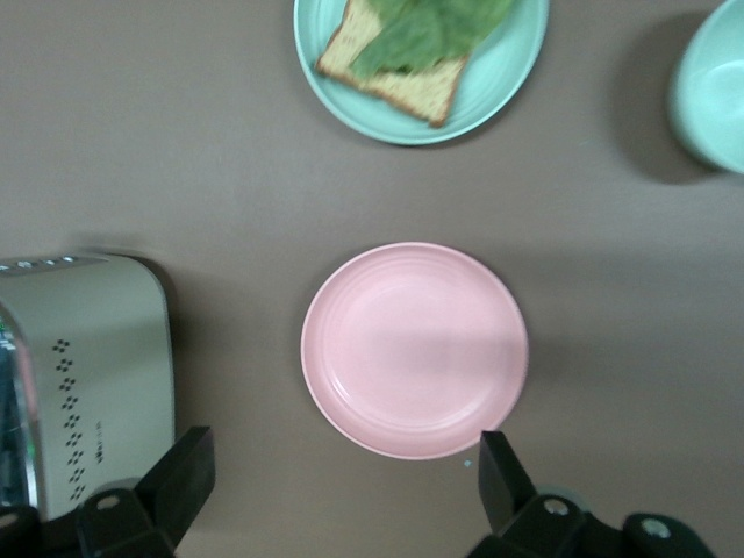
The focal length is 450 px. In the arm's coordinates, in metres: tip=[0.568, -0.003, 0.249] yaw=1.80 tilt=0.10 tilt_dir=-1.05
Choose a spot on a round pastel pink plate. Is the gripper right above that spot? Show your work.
Round pastel pink plate: pixel (414, 334)
Going straight down, the gripper lands at: (390, 319)
Gap right in the image: about 0.021 m
Gap up in the image: about -0.014 m
Image right, in the arm's axes = (cos(yaw), sin(yaw)) = (cos(1.80), sin(1.80)) = (-0.227, 0.974)
Image up, in the arm's axes = (-sin(yaw), cos(yaw)) = (-0.974, -0.227)
Move = gap right * image right + gap up * image up = 0.021 * (-0.227, 0.974) + (-0.014) * (-0.974, -0.227) = (0.009, 0.024) m
New position = tip + move = (0.568, -0.003) + (0.009, 0.024) = (0.577, 0.021) m
Distance to move = sqrt(0.009^2 + 0.024^2) = 0.026 m
Lined up (within 0.02 m)? 0.026 >= 0.02, so no
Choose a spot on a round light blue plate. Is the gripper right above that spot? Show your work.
Round light blue plate: pixel (496, 70)
Going straight down, the gripper lands at: (390, 319)
Gap right in the image: about 0.093 m
Gap up in the image: about 0.211 m
Image right, in the arm's axes = (cos(yaw), sin(yaw)) = (cos(1.80), sin(1.80)) = (-0.227, 0.974)
Image up, in the arm's axes = (-sin(yaw), cos(yaw)) = (-0.974, -0.227)
Move = gap right * image right + gap up * image up = 0.093 * (-0.227, 0.974) + 0.211 * (-0.974, -0.227) = (-0.227, 0.043) m
New position = tip + move = (0.568, -0.003) + (-0.227, 0.043) = (0.341, 0.040) m
Distance to move = sqrt((-0.227)^2 + 0.043^2) = 0.231 m
Lined up (within 0.02 m)? 0.231 >= 0.02, so no
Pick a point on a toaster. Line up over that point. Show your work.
Toaster: pixel (86, 363)
Going straight down, the gripper lands at: (390, 319)
Gap right in the image: about -0.208 m
Gap up in the image: about -0.007 m
Image right, in the arm's axes = (cos(yaw), sin(yaw)) = (cos(1.80), sin(1.80)) = (-0.227, 0.974)
Image up, in the arm's axes = (-sin(yaw), cos(yaw)) = (-0.974, -0.227)
Move = gap right * image right + gap up * image up = -0.208 * (-0.227, 0.974) + (-0.007) * (-0.974, -0.227) = (0.054, -0.201) m
New position = tip + move = (0.568, -0.003) + (0.054, -0.201) = (0.622, -0.204) m
Distance to move = sqrt(0.054^2 + (-0.201)^2) = 0.208 m
Already lined up (within 0.02 m)? 0.208 >= 0.02, so no
